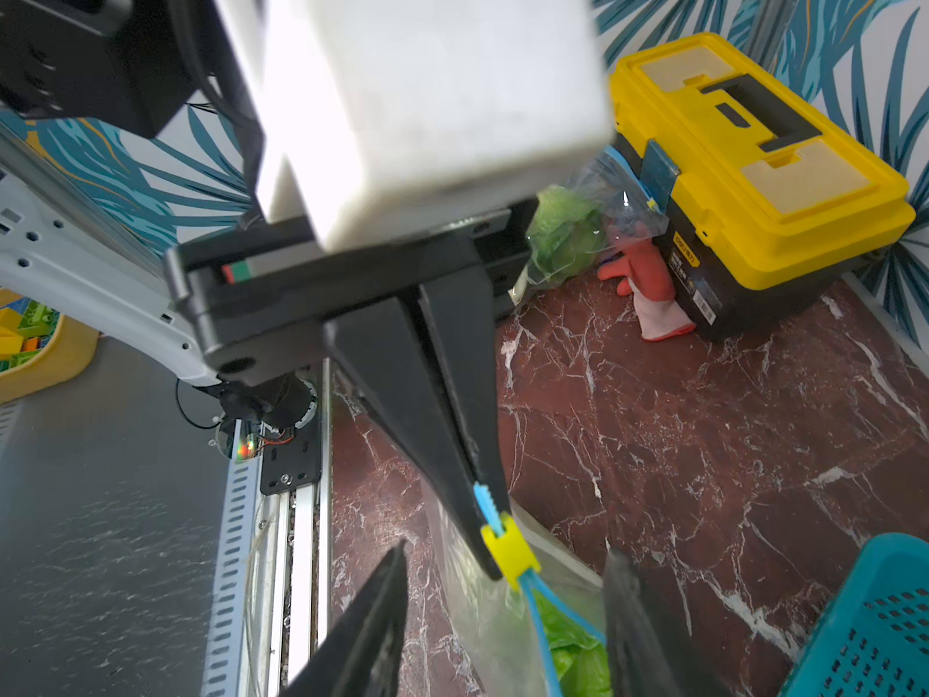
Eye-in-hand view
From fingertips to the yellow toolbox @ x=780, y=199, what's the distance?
About 0.422 m.
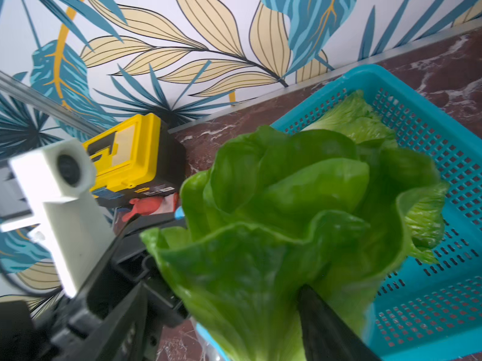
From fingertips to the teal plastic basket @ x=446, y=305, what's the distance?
About 0.347 m.
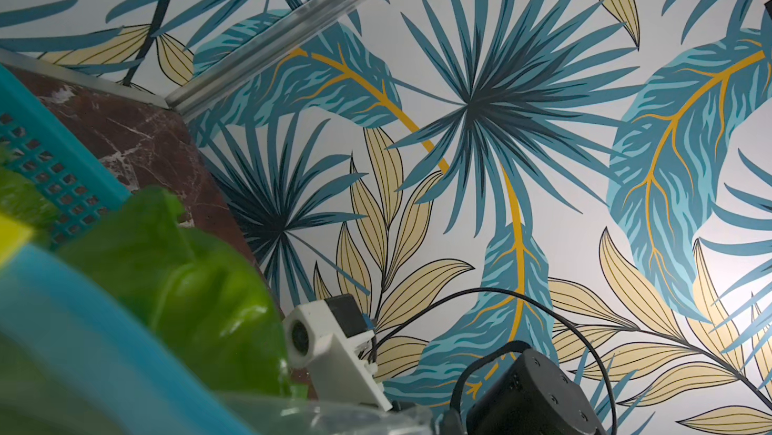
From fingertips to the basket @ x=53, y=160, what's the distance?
About 0.382 m.
